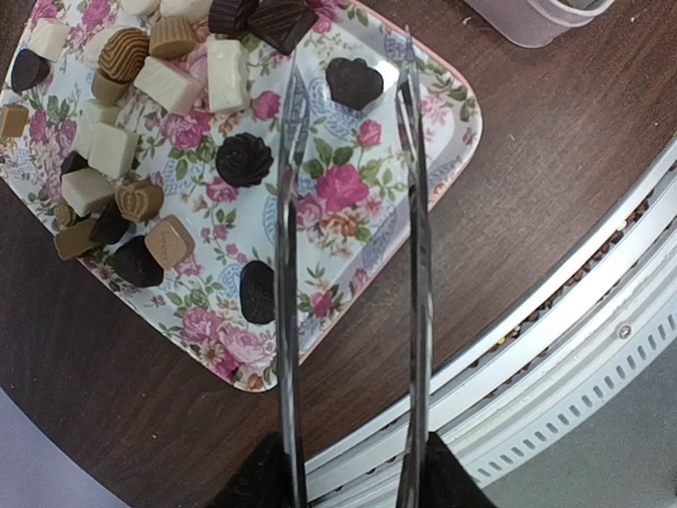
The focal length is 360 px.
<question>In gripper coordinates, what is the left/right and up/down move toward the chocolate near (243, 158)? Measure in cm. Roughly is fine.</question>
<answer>5 left, then 7 up</answer>
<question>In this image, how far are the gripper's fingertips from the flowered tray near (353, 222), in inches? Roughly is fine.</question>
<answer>5</answer>
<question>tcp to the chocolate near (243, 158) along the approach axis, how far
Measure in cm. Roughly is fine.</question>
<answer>10</answer>
